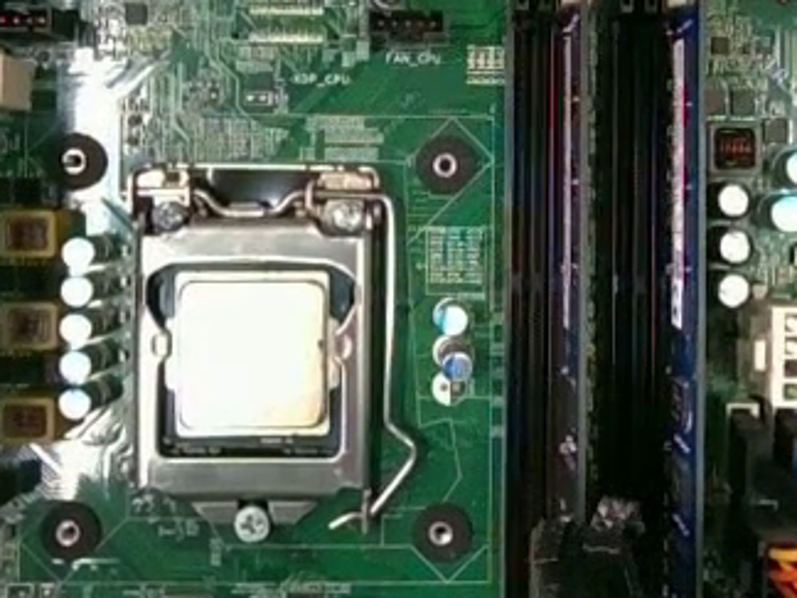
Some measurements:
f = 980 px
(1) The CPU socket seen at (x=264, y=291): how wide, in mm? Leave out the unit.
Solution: 49
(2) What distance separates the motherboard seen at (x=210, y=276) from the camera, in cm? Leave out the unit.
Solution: 19.3
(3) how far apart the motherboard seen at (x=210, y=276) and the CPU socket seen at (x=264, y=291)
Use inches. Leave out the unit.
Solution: 0.4
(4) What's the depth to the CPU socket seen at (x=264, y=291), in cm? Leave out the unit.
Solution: 19.3
